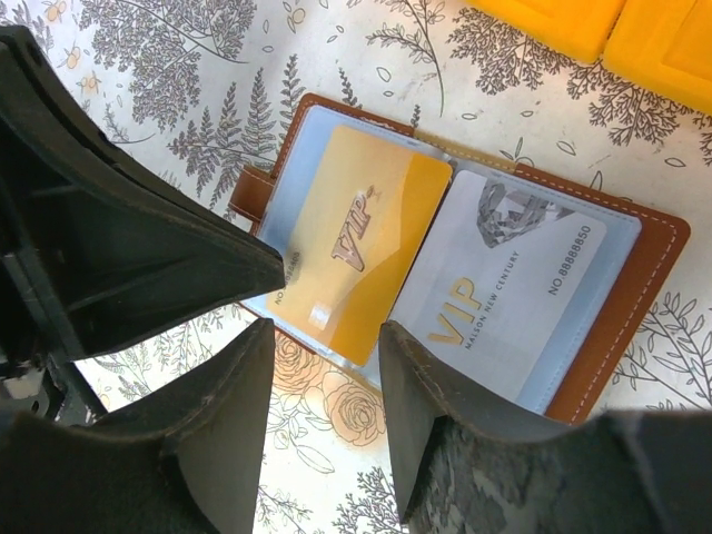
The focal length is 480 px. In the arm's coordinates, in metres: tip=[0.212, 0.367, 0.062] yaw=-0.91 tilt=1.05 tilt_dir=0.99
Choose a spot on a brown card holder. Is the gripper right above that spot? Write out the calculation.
Brown card holder: at (665, 230)
Going straight down, the gripper lands at: (395, 327)
Error right in the image ≈ 0.093 m
Error up in the image ≈ 0.032 m
Image right, in the arm's axes = (cos(yaw), sin(yaw)) = (cos(-0.91), sin(-0.91)) = (0.614, -0.790)
Image up, in the arm's axes = (-sin(yaw), cos(yaw)) = (0.790, 0.614)
Move = error right × image right + error up × image up = 0.093 × (0.614, -0.790) + 0.032 × (0.790, 0.614) = (0.082, -0.054) m
Target = tip + move = (0.212, 0.367) + (0.082, -0.054) = (0.294, 0.313) m
Distance to move = √(0.082² + (-0.054)²) = 0.098 m
Lined up (within 0.02 m)? 0.098 ≥ 0.02, so no
